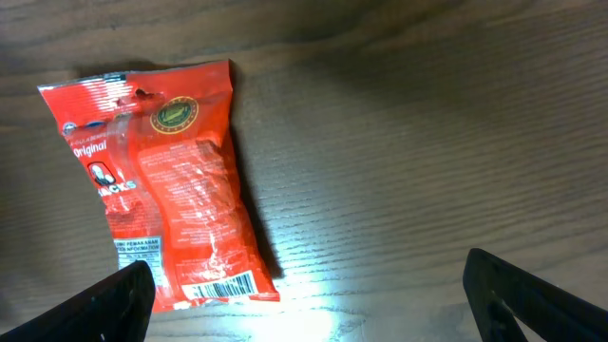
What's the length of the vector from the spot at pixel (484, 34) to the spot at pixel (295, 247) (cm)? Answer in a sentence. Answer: In the real scene, the spot at pixel (484, 34) and the spot at pixel (295, 247) are separated by 18.4 cm, point to point.
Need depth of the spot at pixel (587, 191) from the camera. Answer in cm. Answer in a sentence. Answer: The spot at pixel (587, 191) lies at roughly 20.2 cm from the camera.
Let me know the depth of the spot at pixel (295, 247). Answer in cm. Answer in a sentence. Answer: From the viewpoint of this photo, the spot at pixel (295, 247) is 21.6 cm away.
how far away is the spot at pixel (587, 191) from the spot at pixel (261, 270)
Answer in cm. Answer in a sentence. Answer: The distance from the spot at pixel (261, 270) to the spot at pixel (587, 191) is 22.0 cm.
